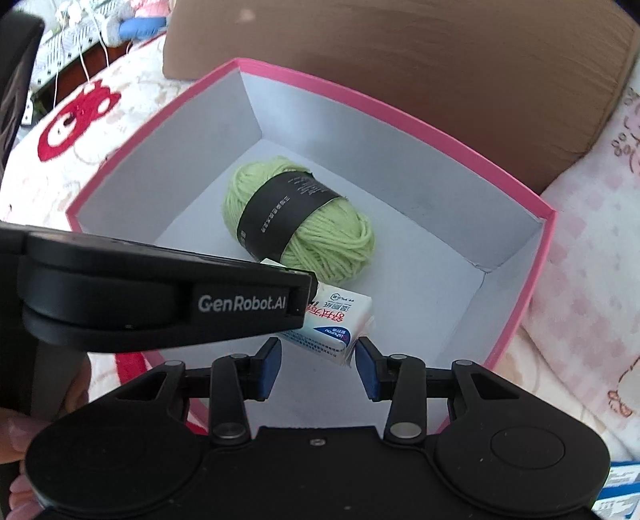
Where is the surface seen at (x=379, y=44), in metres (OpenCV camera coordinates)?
(0.054, -0.206, 0.200)

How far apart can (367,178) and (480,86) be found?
0.131 meters

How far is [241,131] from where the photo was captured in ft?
0.916

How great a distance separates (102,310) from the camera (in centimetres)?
4.1

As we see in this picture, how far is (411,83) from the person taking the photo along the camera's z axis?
0.211 m

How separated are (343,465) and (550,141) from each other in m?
0.265

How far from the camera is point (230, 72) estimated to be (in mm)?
216

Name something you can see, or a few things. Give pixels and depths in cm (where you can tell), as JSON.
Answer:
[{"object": "pack", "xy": [340, 320], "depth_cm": 12.8}, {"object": "printed bedspread", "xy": [80, 132], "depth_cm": 37.1}, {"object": "blue-and-white packet", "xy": [620, 492]}]

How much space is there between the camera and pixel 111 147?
1.142ft

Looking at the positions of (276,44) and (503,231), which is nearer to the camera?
(503,231)

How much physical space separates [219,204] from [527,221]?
26.9 cm

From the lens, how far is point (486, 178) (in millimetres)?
153

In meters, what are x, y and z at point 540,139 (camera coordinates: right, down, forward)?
(0.182, -0.113, 0.174)

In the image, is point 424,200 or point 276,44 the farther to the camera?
point 276,44

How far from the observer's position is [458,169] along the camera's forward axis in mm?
164

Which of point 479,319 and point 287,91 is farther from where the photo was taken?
point 287,91

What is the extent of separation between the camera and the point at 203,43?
1.009ft

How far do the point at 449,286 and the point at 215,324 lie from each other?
0.212 metres
